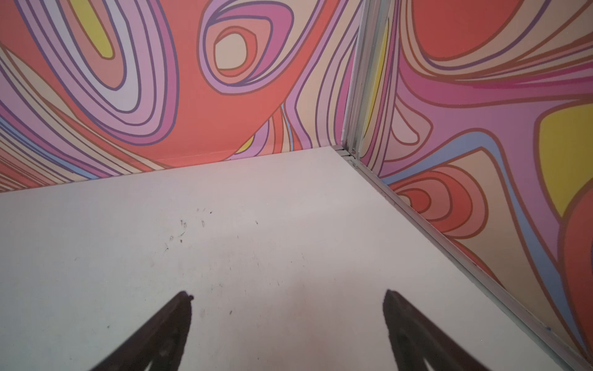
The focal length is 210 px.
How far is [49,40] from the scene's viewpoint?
305mm

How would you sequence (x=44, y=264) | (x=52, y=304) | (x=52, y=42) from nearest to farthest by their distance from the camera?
(x=52, y=304) < (x=44, y=264) < (x=52, y=42)

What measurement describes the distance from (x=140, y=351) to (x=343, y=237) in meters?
0.233

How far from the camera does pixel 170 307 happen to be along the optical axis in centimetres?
8.2

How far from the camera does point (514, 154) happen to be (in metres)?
0.224

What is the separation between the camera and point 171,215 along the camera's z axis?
0.299m

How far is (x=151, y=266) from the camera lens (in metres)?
0.234

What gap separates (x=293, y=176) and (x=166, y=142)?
258 millimetres

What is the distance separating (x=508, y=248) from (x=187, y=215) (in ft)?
1.321

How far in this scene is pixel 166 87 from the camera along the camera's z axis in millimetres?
369

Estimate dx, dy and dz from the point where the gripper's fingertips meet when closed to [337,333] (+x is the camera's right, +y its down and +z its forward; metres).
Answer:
(0.047, 0.071, 0.086)

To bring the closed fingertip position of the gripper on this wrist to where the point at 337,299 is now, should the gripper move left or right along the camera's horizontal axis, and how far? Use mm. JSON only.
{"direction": "right", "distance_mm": 53}

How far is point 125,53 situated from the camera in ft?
1.094

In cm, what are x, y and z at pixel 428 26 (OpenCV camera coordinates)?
(20.6, -21.1, 29.7)

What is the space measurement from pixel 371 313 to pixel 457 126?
0.252 m

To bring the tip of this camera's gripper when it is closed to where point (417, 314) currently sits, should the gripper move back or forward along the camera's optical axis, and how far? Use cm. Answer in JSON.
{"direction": "back", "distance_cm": 2.0}

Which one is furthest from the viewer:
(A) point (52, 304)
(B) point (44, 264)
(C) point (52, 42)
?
(C) point (52, 42)

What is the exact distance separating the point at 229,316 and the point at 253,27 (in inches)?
15.89

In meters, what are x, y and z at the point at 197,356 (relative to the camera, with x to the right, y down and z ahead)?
(-0.070, 0.130, 0.168)

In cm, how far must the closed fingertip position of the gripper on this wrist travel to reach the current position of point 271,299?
12.3

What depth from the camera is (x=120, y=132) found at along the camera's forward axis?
38.4cm

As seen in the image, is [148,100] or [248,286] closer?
[248,286]

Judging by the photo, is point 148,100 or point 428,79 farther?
point 148,100

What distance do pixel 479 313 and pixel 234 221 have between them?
0.273 metres

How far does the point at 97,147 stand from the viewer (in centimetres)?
38.4

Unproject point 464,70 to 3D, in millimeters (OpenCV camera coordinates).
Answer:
(225, -134, 259)

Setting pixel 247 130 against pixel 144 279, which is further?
pixel 247 130
